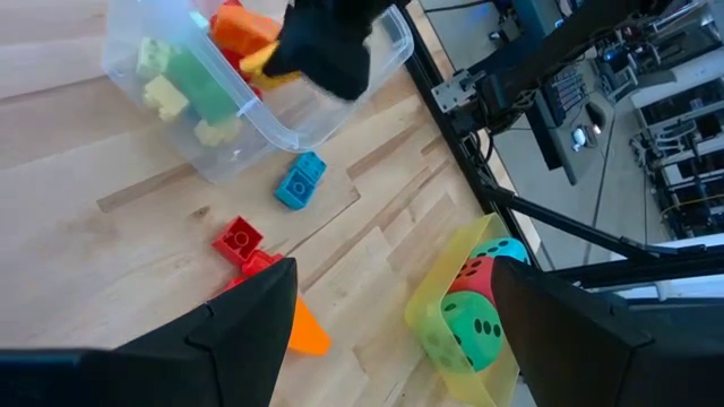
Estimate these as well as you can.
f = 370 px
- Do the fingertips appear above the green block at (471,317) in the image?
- Yes.
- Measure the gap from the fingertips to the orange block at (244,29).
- Roughly 38.1 centimeters.
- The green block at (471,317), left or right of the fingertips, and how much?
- Best guess: 12.3 centimeters to the right.
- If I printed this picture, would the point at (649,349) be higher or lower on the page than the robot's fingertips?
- The point at (649,349) is lower in the picture.
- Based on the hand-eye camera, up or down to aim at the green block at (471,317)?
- Looks like down.
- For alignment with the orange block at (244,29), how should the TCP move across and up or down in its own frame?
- It's 14.2 centimeters to the left and 10.1 centimeters up.
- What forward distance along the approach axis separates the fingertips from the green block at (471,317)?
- 29.3 centimeters in the pointing direction.
